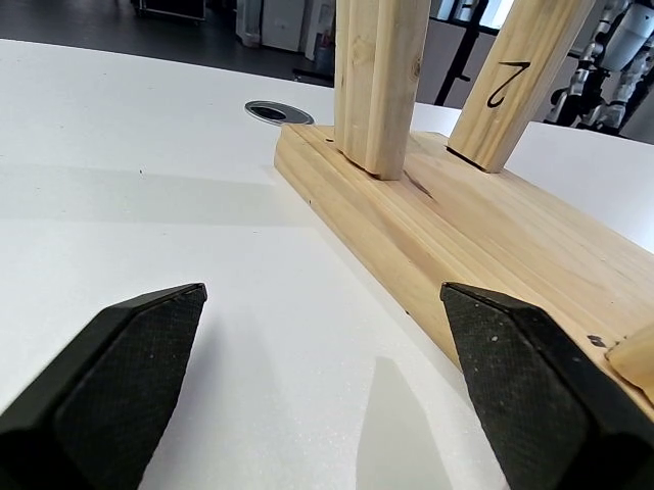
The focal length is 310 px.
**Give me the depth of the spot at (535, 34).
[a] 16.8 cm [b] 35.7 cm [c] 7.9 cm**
a

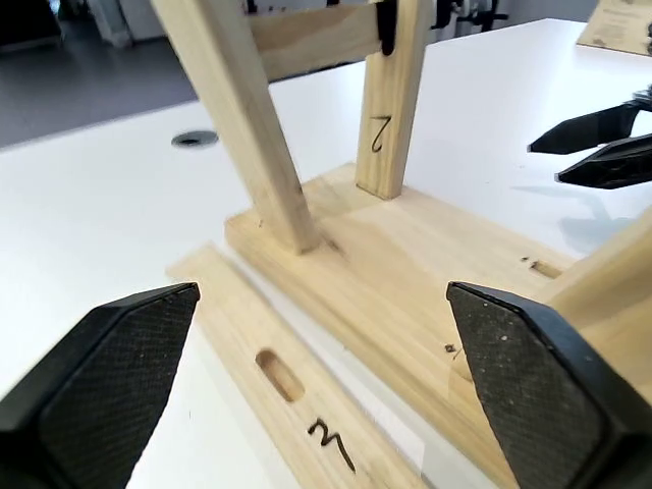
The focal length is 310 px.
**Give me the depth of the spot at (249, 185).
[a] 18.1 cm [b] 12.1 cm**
a

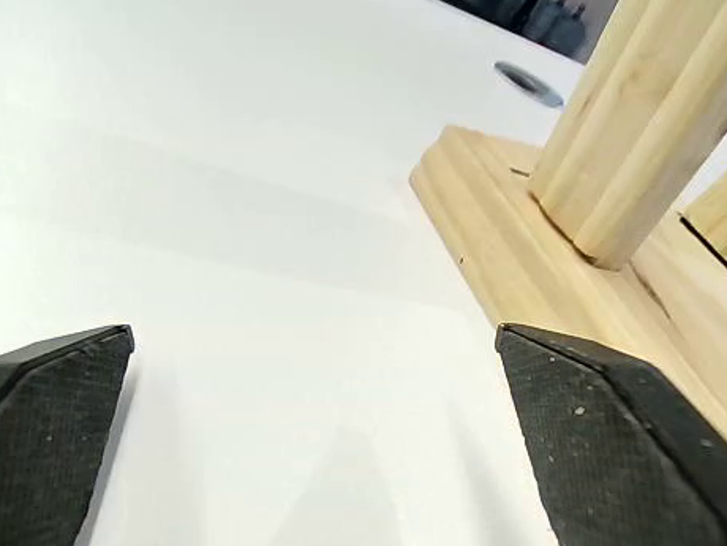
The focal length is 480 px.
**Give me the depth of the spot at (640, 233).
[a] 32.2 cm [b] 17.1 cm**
b

